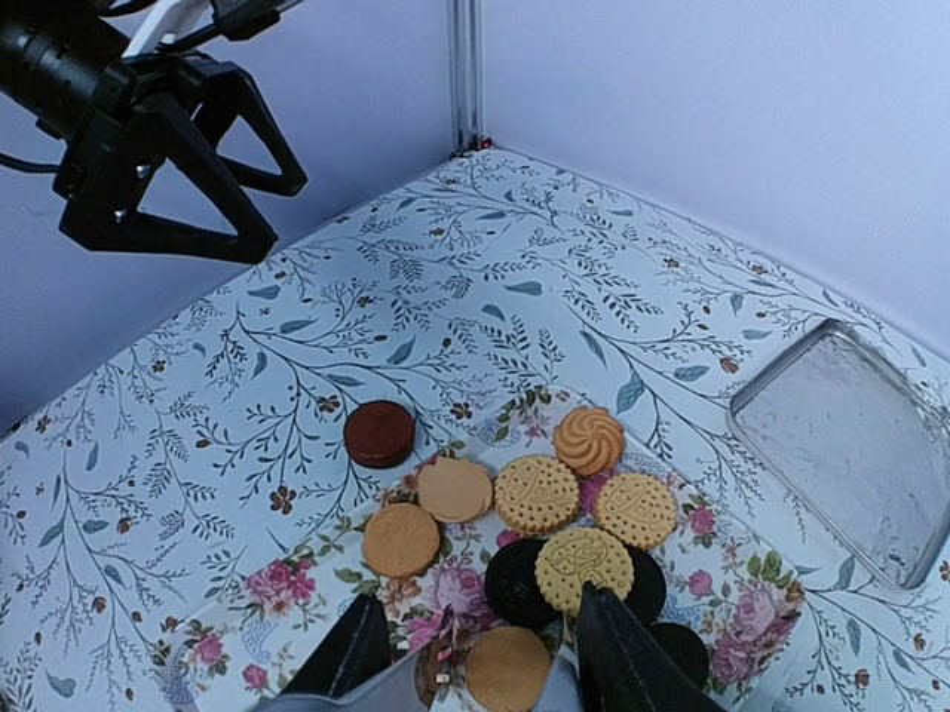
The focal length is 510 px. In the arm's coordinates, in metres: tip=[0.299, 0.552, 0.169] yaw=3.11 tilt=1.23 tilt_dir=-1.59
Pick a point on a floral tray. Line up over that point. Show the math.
Floral tray: pixel (232, 653)
Where the gripper would land: (490, 693)
Offset right in the picture: about -0.134 m
Offset up in the picture: about 0.012 m
Picture right, in the arm's axes = (cos(yaw), sin(yaw)) = (cos(3.11), sin(3.11)) = (-1.000, 0.032)
Picture up, in the arm's axes = (-sin(yaw), cos(yaw)) = (-0.032, -1.000)
Move = offset right * picture right + offset up * picture up = -0.134 * (-1.000, 0.032) + 0.012 * (-0.032, -1.000) = (0.134, -0.016) m
New position = tip + move = (0.299, 0.552) + (0.134, -0.016) = (0.433, 0.536) m
Distance to move = sqrt(0.134^2 + (-0.016)^2) = 0.135 m
Lined up already (within 0.02 m)? 0.135 >= 0.02, so no
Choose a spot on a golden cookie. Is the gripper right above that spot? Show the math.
Golden cookie: pixel (634, 508)
Where the gripper would land: (490, 693)
Offset right in the picture: about 0.080 m
Offset up in the picture: about 0.094 m
Picture right, in the arm's axes = (cos(yaw), sin(yaw)) = (cos(3.11), sin(3.11)) = (-1.000, 0.032)
Picture up, in the arm's axes = (-sin(yaw), cos(yaw)) = (-0.032, -1.000)
Move = offset right * picture right + offset up * picture up = 0.080 * (-1.000, 0.032) + 0.094 * (-0.032, -1.000) = (-0.083, -0.091) m
New position = tip + move = (0.299, 0.552) + (-0.083, -0.091) = (0.216, 0.461) m
Distance to move = sqrt((-0.083)^2 + (-0.091)^2) = 0.123 m
Lined up (within 0.02 m)? 0.123 >= 0.02, so no
